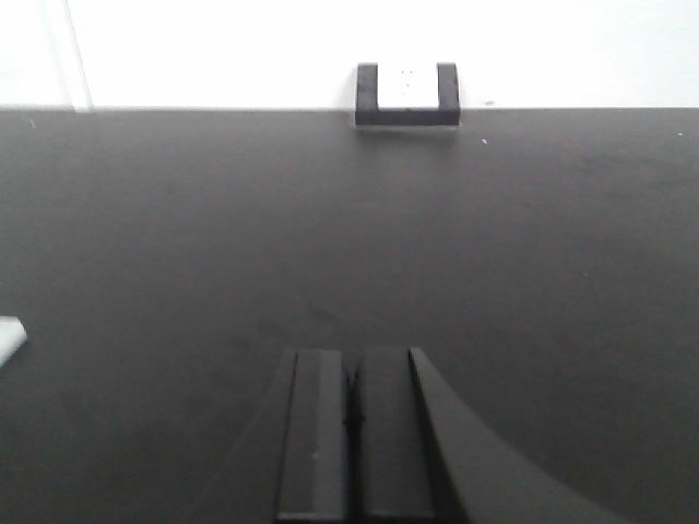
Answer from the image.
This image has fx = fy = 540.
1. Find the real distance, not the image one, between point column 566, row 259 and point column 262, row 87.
Roughly 0.561 m
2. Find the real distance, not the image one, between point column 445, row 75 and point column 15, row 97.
Roughly 0.669 m
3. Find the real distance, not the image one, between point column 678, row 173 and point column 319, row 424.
Roughly 0.642 m
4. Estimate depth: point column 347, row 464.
Roughly 0.079 m
